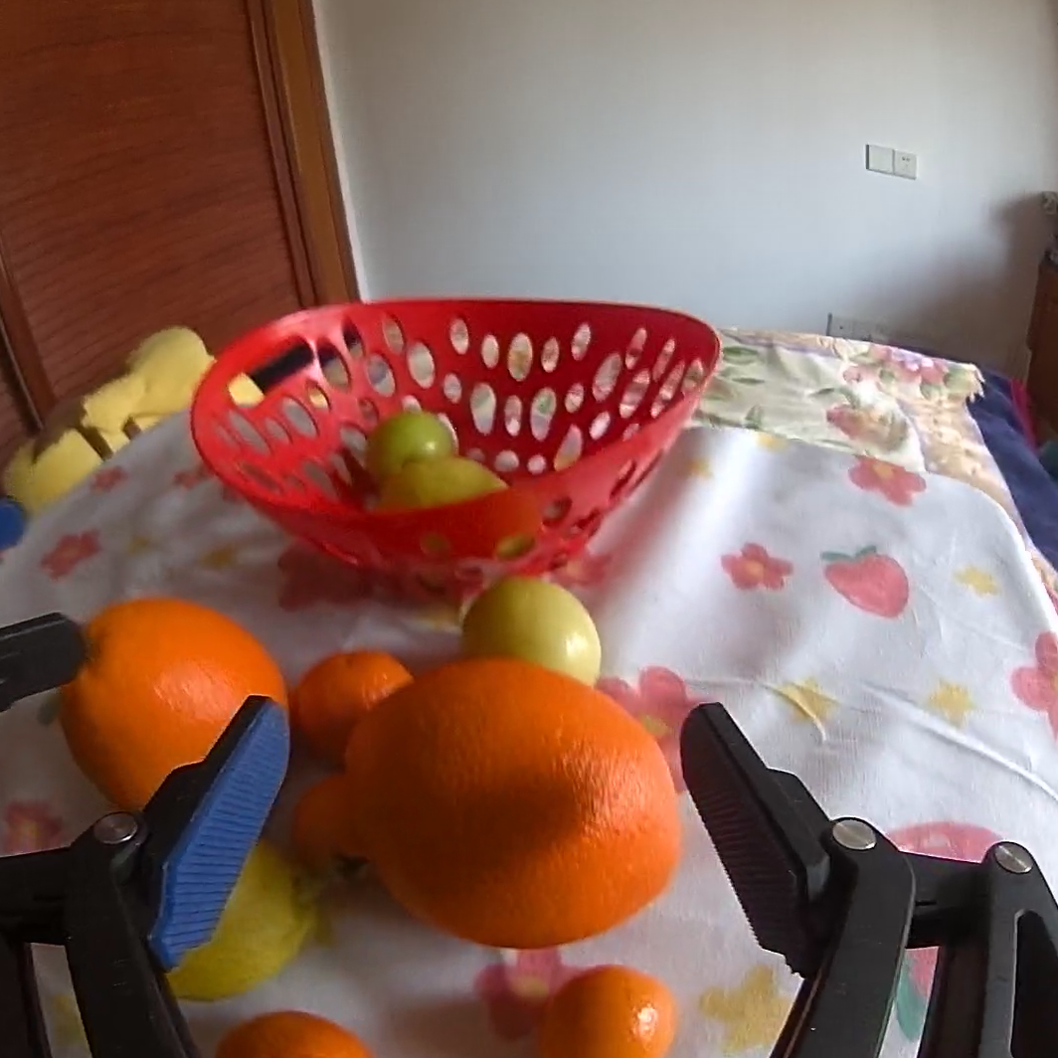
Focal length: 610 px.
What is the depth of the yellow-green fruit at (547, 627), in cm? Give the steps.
Real size ≈ 4.9 cm
Endpoints: (468, 608), (600, 640)
Apparent size = √((600 - 468)² + (640 - 608)²) = 136 px
Distance = focal length · real size / apparent size = 610 · 4.9 / 136 = 22.0 cm
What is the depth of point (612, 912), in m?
0.128
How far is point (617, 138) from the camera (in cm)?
163.8
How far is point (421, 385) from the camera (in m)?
0.380
